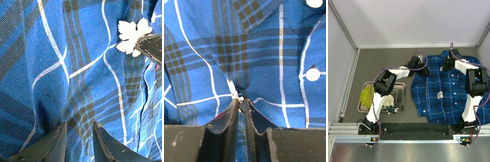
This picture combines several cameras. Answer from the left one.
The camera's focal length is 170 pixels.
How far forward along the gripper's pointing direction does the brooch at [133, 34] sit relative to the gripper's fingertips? 9.7 centimeters
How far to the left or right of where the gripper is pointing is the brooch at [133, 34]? right: 5.9 centimeters
